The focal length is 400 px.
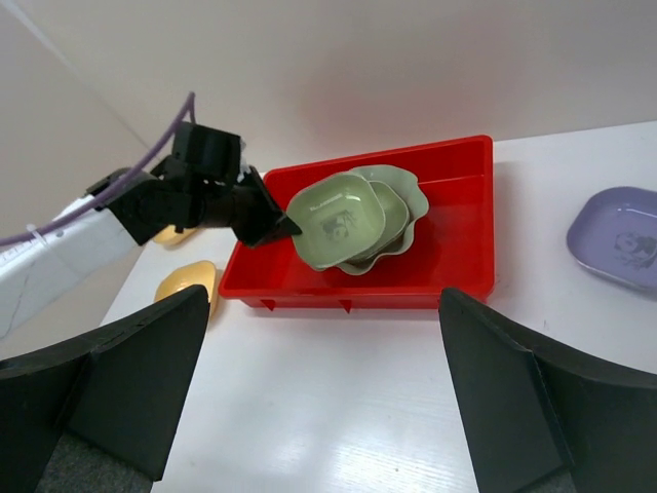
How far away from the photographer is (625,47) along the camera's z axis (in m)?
0.550

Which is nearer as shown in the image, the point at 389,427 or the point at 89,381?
the point at 89,381

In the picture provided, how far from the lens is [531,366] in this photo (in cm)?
7.9

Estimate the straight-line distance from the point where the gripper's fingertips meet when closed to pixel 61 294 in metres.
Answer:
0.342

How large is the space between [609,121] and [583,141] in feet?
0.156

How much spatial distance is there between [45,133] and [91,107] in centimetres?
12.3

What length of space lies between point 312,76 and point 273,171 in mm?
198

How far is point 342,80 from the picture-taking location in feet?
2.293

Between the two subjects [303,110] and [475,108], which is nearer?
[475,108]

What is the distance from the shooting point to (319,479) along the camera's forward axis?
508mm

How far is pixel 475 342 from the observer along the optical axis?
0.110 metres

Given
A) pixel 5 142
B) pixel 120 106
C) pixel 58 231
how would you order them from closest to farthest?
pixel 58 231, pixel 5 142, pixel 120 106

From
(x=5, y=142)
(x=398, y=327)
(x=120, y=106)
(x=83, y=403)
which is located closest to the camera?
(x=83, y=403)

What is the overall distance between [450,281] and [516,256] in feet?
0.335

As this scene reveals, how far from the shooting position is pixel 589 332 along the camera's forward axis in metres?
0.486

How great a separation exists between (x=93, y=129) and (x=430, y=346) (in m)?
0.828

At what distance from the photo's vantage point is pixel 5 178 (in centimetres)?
72.2

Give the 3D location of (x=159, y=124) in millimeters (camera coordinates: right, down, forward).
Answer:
(-403, -269, 906)

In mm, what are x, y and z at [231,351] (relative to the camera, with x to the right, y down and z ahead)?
(-180, 183, 683)

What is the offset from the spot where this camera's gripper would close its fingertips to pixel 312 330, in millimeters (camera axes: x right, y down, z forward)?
(-34, 119, 495)

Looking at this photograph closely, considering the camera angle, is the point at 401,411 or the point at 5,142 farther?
the point at 5,142

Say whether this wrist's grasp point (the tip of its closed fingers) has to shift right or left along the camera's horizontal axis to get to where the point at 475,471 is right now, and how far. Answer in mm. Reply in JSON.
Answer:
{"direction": "right", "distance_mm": 44}

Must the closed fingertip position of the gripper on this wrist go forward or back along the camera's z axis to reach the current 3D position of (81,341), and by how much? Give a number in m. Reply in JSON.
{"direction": "back", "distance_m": 0.058}

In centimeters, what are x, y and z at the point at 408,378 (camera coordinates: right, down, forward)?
(9.5, 18.1, 54.0)

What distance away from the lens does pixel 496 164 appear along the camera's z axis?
0.696 m

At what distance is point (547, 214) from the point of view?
602mm

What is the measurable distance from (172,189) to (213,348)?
37.4 centimetres
